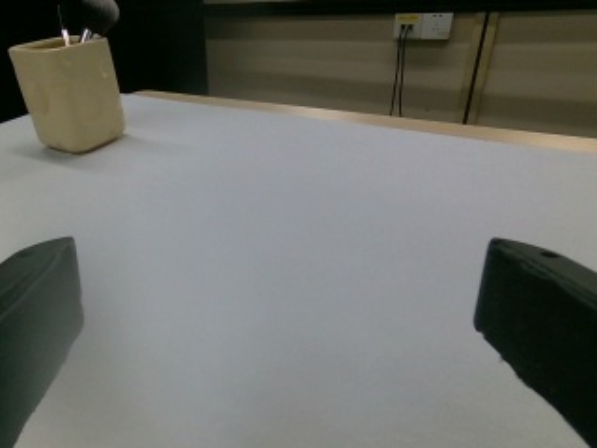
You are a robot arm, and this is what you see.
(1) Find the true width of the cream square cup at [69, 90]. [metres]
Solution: 0.097
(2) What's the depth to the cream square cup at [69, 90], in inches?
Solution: 16.0
